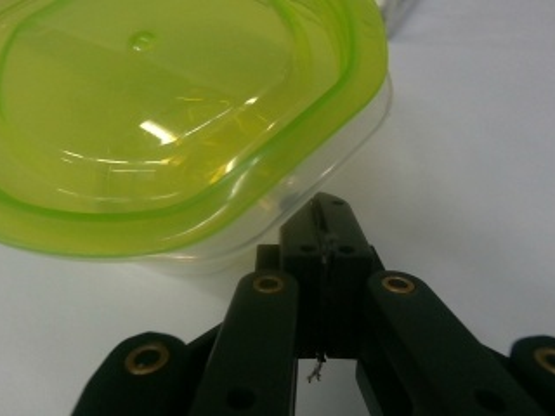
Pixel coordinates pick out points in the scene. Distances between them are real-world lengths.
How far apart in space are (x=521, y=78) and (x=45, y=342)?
0.202 meters

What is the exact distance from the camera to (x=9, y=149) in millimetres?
138

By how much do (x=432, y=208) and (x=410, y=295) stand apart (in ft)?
0.234

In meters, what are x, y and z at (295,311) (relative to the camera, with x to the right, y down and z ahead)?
(0.003, 0.017, 0.064)

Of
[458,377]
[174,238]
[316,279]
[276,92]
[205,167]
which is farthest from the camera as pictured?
[276,92]

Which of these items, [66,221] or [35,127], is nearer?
[66,221]

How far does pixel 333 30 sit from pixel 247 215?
10.1 centimetres

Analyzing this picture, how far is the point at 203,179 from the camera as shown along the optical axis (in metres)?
0.123

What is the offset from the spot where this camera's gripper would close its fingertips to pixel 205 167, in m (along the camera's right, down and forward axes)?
(-0.032, -0.020, 0.013)

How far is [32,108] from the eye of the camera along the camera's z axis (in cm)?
14.8

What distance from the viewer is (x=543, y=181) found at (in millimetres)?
135

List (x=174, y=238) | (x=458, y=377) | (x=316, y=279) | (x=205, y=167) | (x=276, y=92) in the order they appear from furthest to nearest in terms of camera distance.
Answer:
(x=276, y=92)
(x=205, y=167)
(x=174, y=238)
(x=316, y=279)
(x=458, y=377)

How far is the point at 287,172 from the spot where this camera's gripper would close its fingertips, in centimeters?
1.9

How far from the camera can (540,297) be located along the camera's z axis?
11.6cm

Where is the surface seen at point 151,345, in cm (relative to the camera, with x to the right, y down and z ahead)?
(-2.0, 2.2, 6.0)

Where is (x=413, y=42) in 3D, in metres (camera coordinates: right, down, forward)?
(0.061, -0.074, 0.169)

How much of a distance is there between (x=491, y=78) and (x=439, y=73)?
0.069ft

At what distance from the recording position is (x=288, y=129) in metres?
0.129

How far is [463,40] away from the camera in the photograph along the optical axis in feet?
0.548

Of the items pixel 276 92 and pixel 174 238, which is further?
pixel 276 92

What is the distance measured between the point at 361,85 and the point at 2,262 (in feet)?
0.468

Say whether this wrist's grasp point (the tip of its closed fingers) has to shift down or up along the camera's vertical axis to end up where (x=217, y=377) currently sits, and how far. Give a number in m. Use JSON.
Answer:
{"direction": "down", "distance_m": 0.016}

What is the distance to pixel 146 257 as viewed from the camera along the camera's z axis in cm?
10.7

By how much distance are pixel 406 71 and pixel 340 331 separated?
12.5 cm

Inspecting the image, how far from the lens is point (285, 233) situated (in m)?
0.085

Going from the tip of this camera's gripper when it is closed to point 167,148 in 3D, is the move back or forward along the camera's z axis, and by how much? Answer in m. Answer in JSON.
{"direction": "forward", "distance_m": 0.020}
